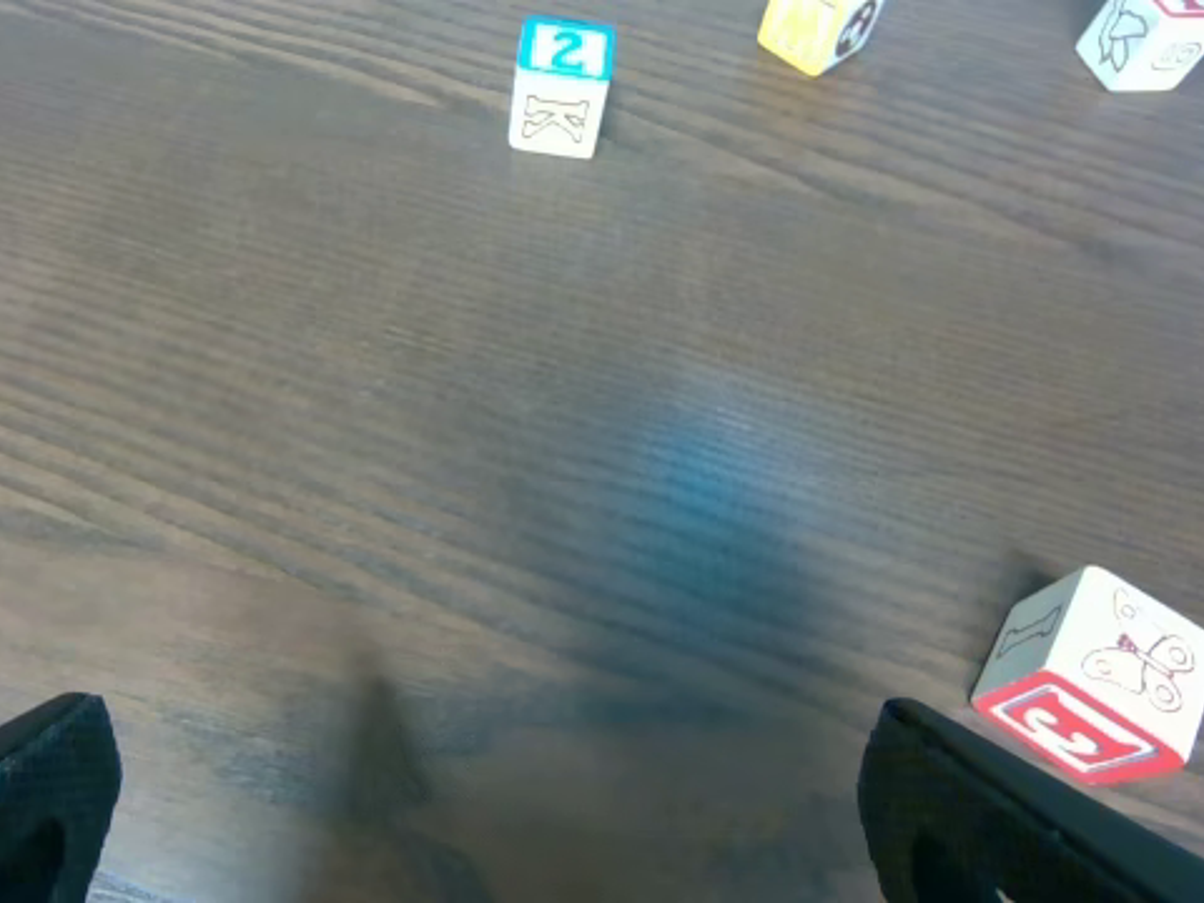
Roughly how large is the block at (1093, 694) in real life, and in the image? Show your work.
True size ≈ 4.2 cm
Opposite edges: (1054, 761), (1151, 597)
Size in the image = √((1151 − 1054)² + (761 − 597)²) = 191 px
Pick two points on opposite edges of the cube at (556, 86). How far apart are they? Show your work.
True size ≈ 2.9 cm
Opposite edges: (514, 81), (606, 93)
Size in the image = √((606 − 514)² + (93 − 81)²) = 93 px
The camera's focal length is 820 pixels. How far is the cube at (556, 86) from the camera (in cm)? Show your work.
Depth = focal length × true size / size in the image = 820 × 2.9 / 93 = 25.6 cm
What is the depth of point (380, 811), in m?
0.17
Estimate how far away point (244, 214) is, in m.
0.25
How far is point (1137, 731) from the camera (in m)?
0.16
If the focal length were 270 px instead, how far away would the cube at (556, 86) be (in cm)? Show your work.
Depth = focal length × true size / size in the image = 270 × 2.9 / 93 = 8.4 cm
